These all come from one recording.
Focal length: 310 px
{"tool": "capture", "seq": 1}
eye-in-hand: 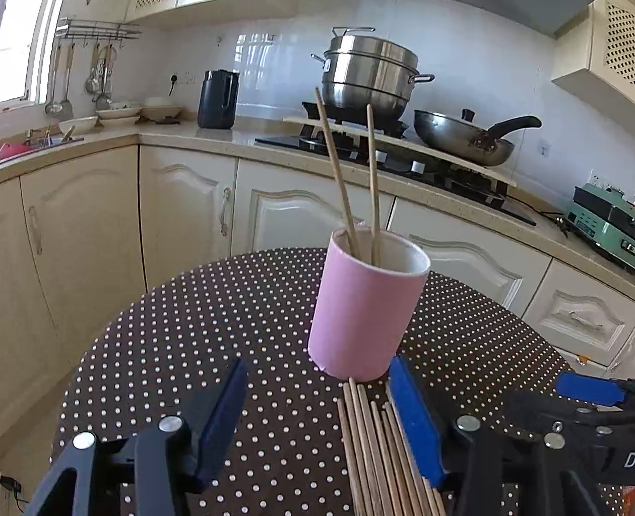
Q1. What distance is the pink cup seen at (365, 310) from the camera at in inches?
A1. 8.6 inches.

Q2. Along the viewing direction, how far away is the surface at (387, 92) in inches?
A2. 30.6 inches.

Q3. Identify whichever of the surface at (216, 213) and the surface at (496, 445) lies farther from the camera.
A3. The surface at (216, 213).

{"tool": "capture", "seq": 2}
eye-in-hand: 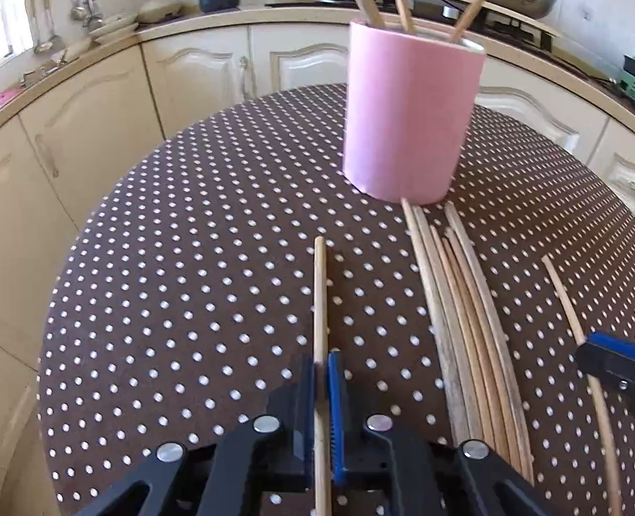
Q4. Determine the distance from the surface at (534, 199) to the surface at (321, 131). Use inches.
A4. 7.8 inches.

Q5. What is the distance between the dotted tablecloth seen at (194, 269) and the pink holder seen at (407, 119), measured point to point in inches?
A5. 5.7 inches.

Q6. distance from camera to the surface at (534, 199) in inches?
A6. 8.6 inches.

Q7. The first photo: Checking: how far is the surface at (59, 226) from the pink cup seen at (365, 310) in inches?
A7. 34.9 inches.

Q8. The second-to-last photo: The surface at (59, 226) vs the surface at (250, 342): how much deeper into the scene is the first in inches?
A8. 14.8 inches.

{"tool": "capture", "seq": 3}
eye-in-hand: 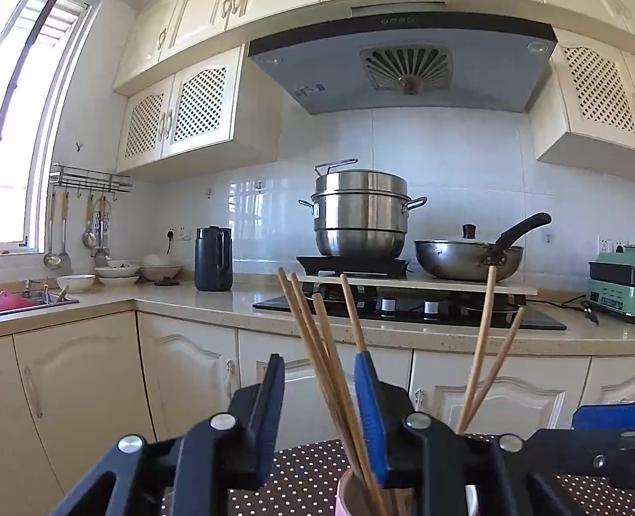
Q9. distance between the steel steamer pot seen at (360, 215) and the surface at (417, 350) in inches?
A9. 15.4 inches.

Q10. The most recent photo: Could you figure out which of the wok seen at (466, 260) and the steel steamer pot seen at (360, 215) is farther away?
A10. The steel steamer pot.

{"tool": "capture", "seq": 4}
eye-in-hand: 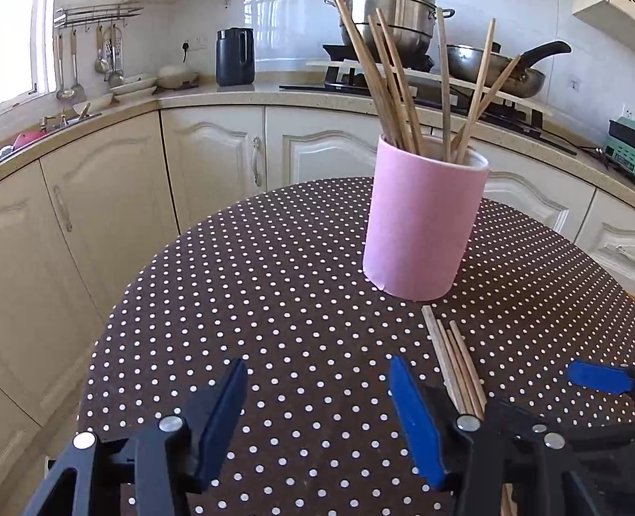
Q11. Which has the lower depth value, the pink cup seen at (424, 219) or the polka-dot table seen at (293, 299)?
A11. The pink cup.

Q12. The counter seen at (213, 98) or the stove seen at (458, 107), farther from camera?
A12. The counter.

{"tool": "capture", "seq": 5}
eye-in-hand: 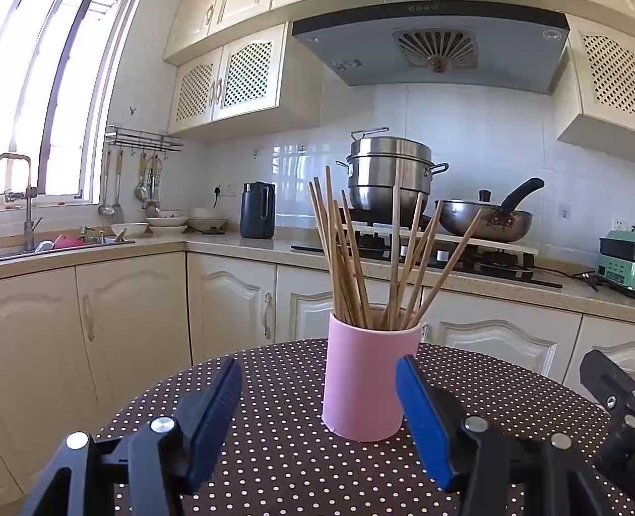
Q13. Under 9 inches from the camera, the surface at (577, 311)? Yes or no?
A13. No.

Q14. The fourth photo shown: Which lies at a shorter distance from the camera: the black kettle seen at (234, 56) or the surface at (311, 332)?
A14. The surface at (311, 332).

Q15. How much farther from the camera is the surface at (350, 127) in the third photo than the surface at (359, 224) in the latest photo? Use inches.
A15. 11.2 inches.

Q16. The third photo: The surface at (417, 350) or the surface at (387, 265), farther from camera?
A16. The surface at (387, 265).

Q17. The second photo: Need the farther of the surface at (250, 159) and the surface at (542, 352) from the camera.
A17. The surface at (250, 159).

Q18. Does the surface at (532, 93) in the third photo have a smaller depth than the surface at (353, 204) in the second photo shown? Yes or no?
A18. No.

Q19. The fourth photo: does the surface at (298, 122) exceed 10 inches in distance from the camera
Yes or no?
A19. Yes.

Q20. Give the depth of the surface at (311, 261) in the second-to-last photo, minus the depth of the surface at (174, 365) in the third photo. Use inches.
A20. -21.4 inches.

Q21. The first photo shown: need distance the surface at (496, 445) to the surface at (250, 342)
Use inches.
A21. 9.4 inches.

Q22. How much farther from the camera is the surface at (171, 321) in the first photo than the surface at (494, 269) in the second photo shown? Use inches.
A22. 4.0 inches.

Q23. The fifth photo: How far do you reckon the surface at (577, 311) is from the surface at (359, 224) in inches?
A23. 25.8 inches.

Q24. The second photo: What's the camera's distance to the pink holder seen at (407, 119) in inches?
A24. 6.1 inches.

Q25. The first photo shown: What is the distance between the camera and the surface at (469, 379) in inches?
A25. 10.8 inches.

